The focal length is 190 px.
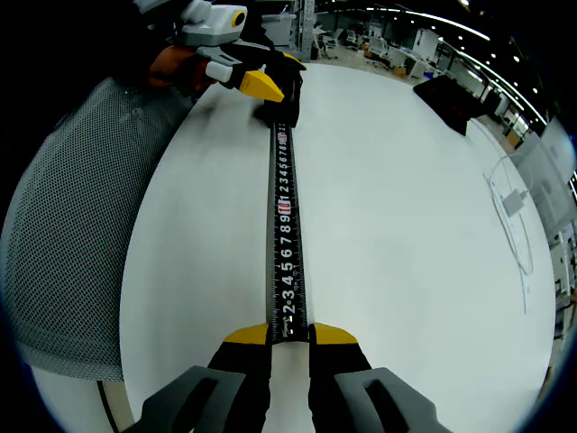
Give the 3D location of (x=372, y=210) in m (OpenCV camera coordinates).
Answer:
(0.079, -0.018, 0.168)

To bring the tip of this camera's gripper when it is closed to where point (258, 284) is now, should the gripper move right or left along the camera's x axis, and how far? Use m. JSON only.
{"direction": "left", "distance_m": 0.027}

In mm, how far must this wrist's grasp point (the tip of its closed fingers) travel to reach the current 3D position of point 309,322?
12

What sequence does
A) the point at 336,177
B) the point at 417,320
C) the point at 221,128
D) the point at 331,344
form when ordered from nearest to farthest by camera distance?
the point at 331,344 < the point at 417,320 < the point at 336,177 < the point at 221,128

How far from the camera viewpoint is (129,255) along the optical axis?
0.141 metres

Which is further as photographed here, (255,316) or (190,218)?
(190,218)

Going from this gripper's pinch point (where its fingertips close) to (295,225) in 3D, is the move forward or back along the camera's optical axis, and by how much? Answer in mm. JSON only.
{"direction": "forward", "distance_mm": 28}

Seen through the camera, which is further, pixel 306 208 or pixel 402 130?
pixel 402 130

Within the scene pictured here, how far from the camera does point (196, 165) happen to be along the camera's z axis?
7.42 inches

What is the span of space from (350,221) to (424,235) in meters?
0.084

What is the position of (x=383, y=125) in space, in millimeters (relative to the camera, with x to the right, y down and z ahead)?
(143, -158, 233)

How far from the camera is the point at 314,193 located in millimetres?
174

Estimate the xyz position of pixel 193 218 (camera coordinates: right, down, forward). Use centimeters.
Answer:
(-8.8, -1.0, 16.0)

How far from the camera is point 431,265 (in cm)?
14.6

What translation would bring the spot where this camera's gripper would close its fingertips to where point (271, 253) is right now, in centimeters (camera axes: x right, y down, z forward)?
(-1.7, -4.4, 1.6)

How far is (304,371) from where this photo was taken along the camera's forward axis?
4.35 inches

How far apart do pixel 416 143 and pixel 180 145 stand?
33.8 centimetres

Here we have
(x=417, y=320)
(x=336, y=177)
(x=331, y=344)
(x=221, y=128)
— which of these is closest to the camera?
(x=331, y=344)

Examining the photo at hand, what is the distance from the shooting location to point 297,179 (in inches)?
7.07

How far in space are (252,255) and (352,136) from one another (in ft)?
0.620

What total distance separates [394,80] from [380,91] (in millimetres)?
179

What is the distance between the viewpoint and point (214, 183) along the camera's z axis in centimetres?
17.7

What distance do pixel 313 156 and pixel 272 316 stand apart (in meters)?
0.161

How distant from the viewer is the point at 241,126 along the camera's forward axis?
21.8 centimetres

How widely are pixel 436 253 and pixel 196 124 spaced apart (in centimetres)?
34.5

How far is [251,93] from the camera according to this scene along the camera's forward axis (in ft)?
0.549

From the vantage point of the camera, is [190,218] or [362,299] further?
[190,218]
